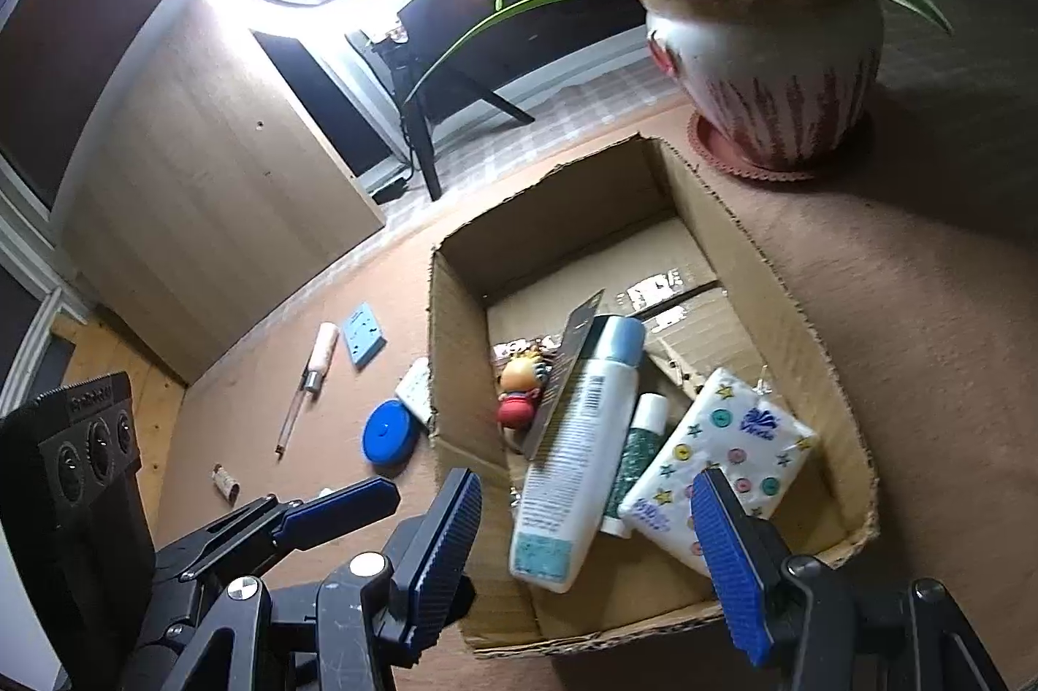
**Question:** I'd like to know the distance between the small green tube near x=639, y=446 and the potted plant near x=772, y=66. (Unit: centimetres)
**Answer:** around 21.6 cm

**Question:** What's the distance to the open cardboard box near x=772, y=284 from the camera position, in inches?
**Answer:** around 7.2 in

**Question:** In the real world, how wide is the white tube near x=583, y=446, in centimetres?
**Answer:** around 3.9 cm

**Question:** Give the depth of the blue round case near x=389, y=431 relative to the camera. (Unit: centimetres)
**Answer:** around 29.9 cm

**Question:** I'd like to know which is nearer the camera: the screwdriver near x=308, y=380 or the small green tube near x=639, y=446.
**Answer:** the small green tube

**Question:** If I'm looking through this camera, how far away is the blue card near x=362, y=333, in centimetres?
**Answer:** around 38.5 cm

